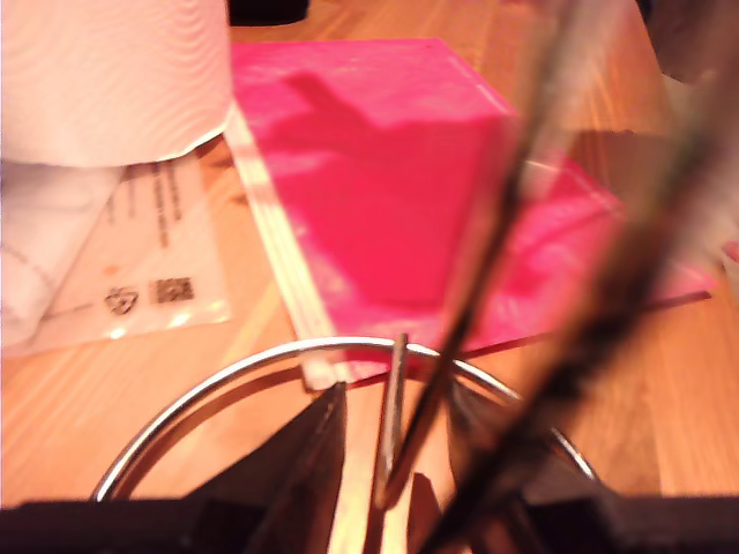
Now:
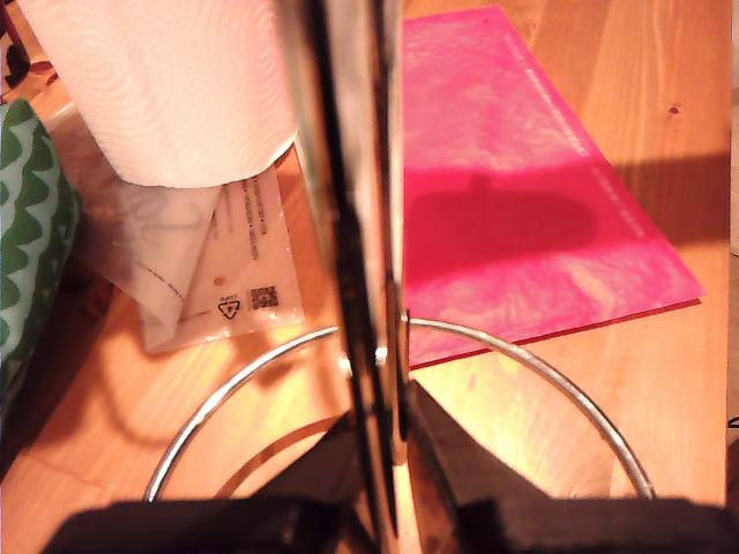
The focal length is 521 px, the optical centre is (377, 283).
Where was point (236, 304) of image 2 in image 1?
[132, 296]
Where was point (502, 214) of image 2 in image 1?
[472, 208]
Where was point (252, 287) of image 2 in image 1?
[157, 278]
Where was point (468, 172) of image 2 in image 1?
[427, 168]
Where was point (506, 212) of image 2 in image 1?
[476, 207]
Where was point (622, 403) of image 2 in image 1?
[652, 409]
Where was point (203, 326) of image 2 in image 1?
[81, 323]
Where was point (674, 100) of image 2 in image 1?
[627, 125]
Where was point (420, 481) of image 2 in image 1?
on the gripper
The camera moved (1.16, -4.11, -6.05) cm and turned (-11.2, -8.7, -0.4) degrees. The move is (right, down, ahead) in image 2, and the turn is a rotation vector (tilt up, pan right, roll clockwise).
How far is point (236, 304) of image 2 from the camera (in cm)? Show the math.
Same point in image 1: (132, 296)
Lens distortion: small
Without the rotation = (132, 296) rotated by (11.2, 8.7, 0.4) degrees = (221, 194)
Shift in y = 194 - 304 = -110 px
Pixels from centre = 194 - 283 = -89 px
Depth = (focal length * move down - pixels from centre * move ahead) / shift = (521 * (-4.11) - (-89) * (-6.05)) / (-110) = (-2141.31 - 538.45) / (-110) = -2679.76 / (-110) = 24.4 cm
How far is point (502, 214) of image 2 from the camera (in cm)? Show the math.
Same point in image 1: (472, 208)
Lens distortion: small
Without the rotation = (472, 208) rotated by (11.2, 8.7, 0.4) degrees = (565, 95)
Shift in y = 95 - 214 = -119 px
Pixels from centre = 95 - 283 = -188 px
Depth = (focal length * move down - pixels from centre * move ahead) / shift = (521 * (-4.11) - (-188) * (-6.05)) / (-119) = (-2141.31 - 1137.4) / (-119) = -3278.71 / (-119) = 27.6 cm
